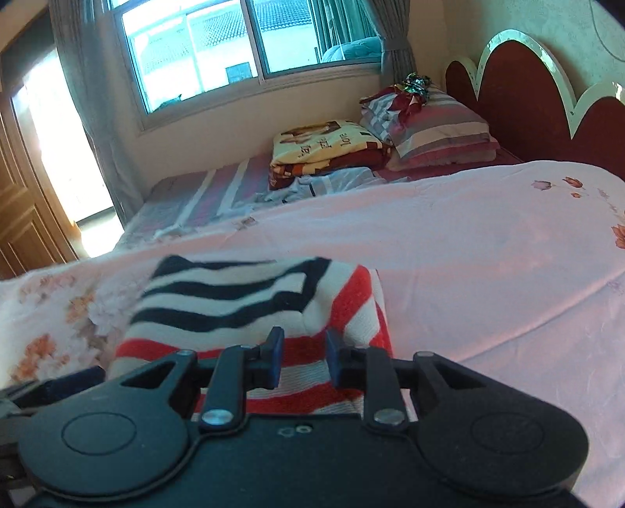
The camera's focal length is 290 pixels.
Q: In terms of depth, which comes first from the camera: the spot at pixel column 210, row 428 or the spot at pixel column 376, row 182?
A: the spot at pixel column 210, row 428
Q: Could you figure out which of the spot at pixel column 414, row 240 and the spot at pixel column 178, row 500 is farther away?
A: the spot at pixel column 414, row 240
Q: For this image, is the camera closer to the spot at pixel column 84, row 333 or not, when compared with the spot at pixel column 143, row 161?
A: yes
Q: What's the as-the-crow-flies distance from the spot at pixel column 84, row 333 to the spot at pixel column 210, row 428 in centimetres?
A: 35.3 centimeters
